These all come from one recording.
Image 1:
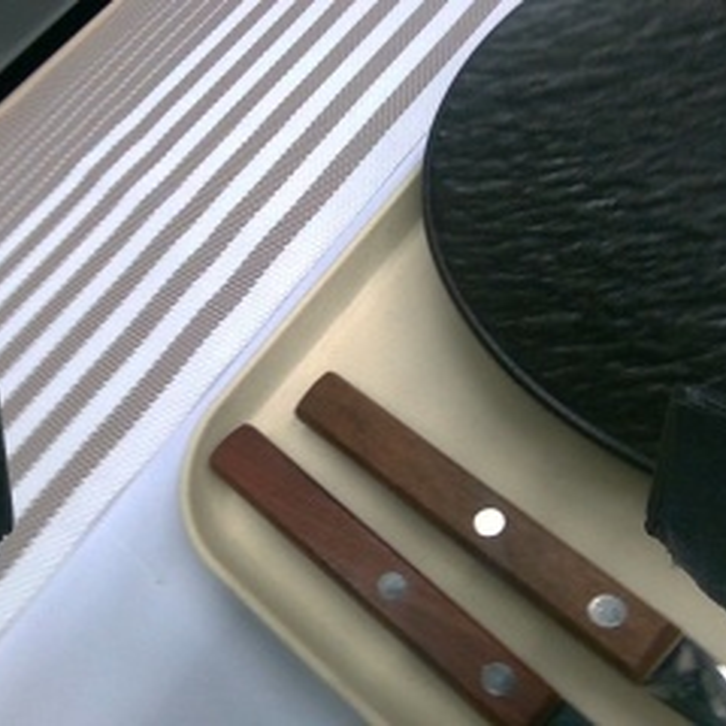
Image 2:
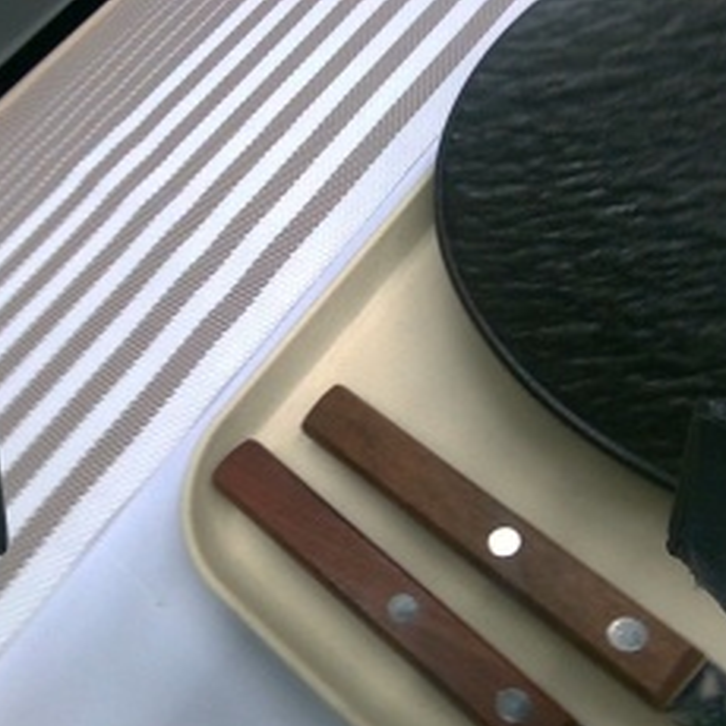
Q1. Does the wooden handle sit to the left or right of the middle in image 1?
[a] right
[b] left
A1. [a]

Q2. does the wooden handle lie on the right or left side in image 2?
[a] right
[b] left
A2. [a]

